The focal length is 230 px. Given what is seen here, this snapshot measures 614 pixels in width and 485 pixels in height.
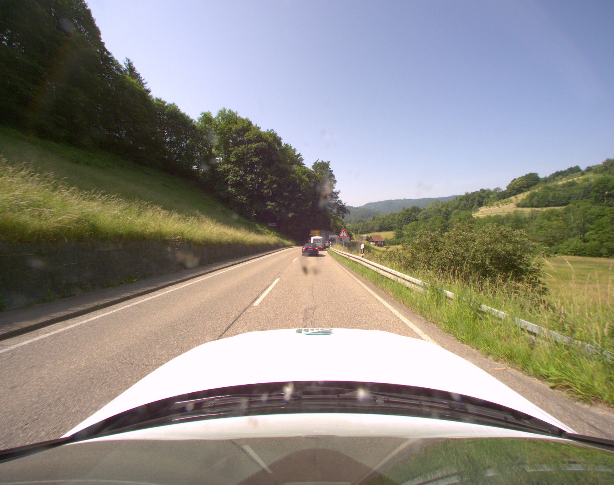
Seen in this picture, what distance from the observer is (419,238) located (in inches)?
493

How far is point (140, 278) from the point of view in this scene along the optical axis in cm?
891

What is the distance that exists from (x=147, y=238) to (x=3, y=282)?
4.82 meters

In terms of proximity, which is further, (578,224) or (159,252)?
(578,224)

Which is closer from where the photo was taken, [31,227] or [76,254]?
[31,227]

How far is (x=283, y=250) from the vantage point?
35.3 m

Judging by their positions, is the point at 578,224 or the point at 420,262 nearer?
the point at 420,262

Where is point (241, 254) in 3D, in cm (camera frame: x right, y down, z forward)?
(-655, 126, 2161)

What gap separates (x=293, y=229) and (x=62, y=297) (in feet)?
164

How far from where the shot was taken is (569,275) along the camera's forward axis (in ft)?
137

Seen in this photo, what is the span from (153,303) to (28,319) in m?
2.04

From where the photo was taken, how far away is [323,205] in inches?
2534

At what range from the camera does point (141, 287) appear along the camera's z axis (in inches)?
297

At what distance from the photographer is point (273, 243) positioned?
3540 cm

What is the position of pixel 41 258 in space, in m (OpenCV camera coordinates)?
(-6.91, 0.43, 5.88)

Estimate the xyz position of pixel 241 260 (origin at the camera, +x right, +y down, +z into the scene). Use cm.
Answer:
(-528, 147, 1744)

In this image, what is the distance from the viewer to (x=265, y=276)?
10.1 metres

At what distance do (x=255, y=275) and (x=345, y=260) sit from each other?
7334mm

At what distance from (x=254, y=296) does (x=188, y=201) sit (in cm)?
4103

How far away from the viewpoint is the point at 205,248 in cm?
1493

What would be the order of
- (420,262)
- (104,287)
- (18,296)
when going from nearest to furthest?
(18,296)
(104,287)
(420,262)

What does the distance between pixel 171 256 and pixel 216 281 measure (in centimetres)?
408

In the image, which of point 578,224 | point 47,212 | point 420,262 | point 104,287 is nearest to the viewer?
point 47,212
